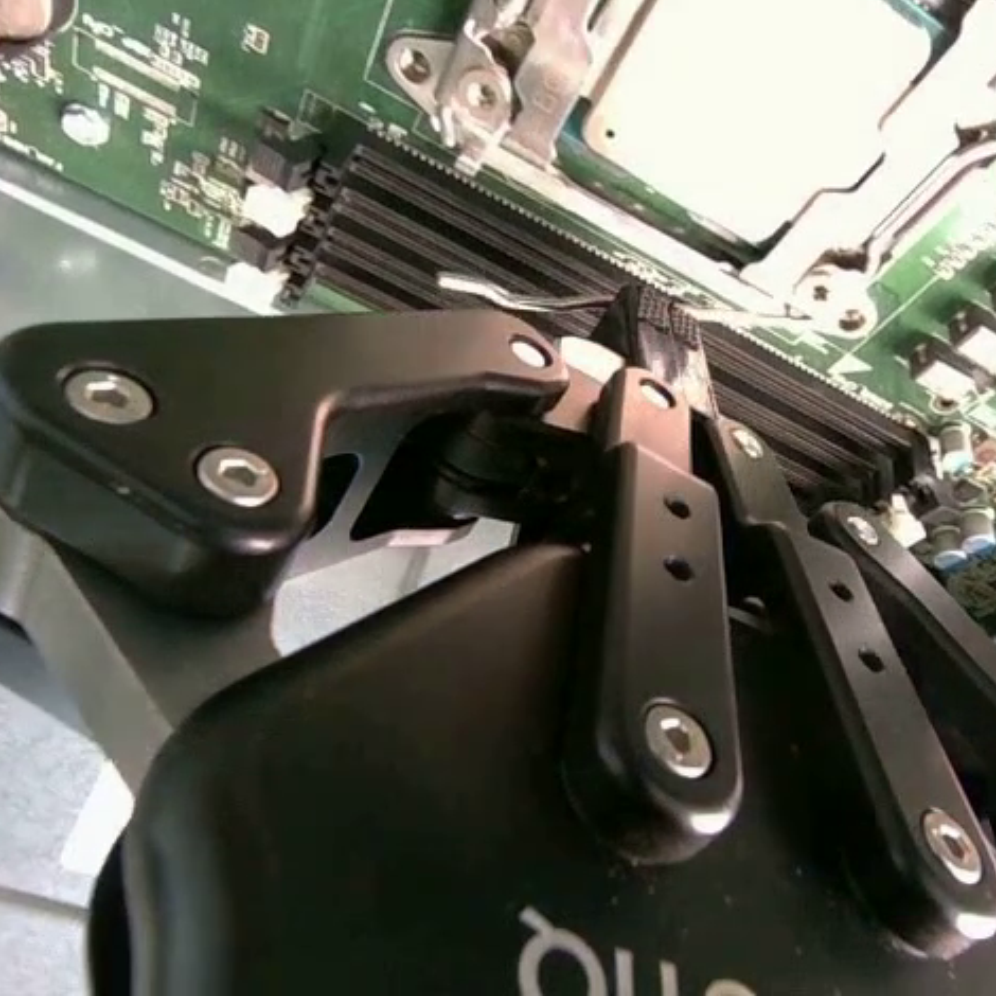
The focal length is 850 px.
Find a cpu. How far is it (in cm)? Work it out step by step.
Pixel: (757, 96)
Edges: (647, 17), (875, 156)
Size in pixels = sqrt((875 - 647)^2 + (156 - 17)^2) = 267 px
Actual size ≈ 4.3 cm
Distance = focal length * actual size / size in pixels = 850 * 4.3 / 267 = 13.7 cm
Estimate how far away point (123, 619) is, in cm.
7.1
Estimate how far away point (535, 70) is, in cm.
13.3
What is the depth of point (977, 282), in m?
0.16
